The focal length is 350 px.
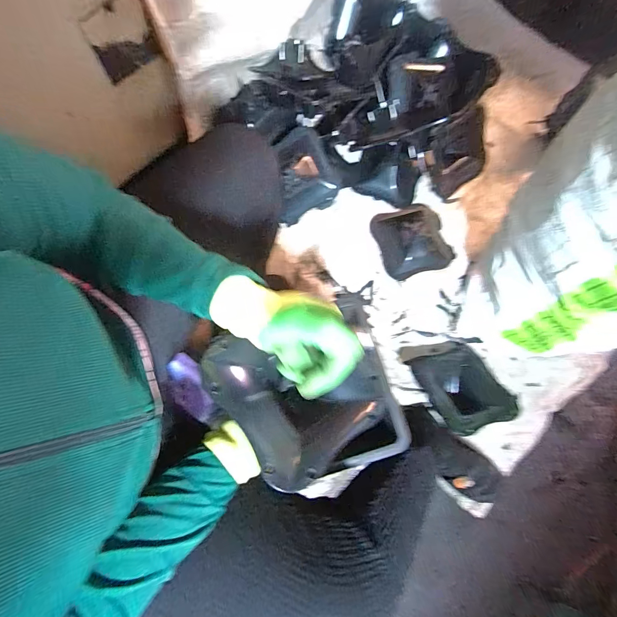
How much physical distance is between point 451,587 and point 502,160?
3.434 feet

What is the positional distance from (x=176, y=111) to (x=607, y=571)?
4.379 feet

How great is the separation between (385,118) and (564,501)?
976mm

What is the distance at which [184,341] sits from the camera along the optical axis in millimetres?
549

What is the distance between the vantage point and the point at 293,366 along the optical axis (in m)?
0.321

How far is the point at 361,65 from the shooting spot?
909 mm

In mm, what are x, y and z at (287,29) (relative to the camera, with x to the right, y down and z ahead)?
(-50, -662, 830)

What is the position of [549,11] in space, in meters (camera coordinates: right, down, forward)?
(0.688, -0.850, 1.002)

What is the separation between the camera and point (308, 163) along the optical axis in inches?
32.07

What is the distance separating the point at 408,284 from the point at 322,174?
0.341 meters

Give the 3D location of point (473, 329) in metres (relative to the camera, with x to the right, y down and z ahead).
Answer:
(0.392, 0.050, 0.833)

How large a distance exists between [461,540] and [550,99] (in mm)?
1241

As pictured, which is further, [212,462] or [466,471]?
[466,471]

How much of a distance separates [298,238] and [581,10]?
1008 millimetres

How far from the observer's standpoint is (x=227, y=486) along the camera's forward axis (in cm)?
38.8

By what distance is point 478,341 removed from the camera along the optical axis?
2.731ft

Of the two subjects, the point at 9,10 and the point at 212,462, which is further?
the point at 9,10

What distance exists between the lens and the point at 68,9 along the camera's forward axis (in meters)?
0.560

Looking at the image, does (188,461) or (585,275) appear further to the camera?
(585,275)

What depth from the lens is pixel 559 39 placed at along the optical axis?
3.327 feet

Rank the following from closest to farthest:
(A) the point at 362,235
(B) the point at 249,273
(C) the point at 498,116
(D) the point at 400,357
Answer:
(B) the point at 249,273
(D) the point at 400,357
(A) the point at 362,235
(C) the point at 498,116

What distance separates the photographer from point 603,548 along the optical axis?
716 mm

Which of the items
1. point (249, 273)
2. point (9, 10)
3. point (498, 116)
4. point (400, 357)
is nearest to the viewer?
point (249, 273)
